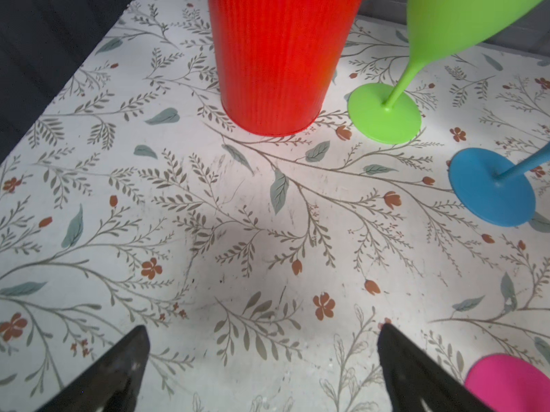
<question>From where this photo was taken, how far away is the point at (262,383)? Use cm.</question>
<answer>14.7 centimeters or so.</answer>
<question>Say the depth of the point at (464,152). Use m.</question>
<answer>Its depth is about 0.231 meters.</answer>
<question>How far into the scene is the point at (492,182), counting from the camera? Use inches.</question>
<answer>Around 8.6 inches.</answer>
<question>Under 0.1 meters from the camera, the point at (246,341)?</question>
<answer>no</answer>
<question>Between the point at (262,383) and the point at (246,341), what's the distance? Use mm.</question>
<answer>Just about 24 millimeters.</answer>
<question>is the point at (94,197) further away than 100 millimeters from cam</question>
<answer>yes</answer>
